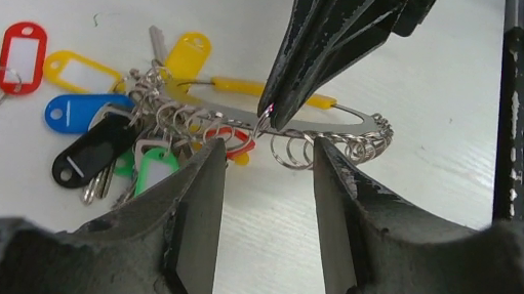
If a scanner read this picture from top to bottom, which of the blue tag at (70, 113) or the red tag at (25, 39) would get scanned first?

the red tag

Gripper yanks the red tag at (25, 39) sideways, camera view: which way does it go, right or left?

right

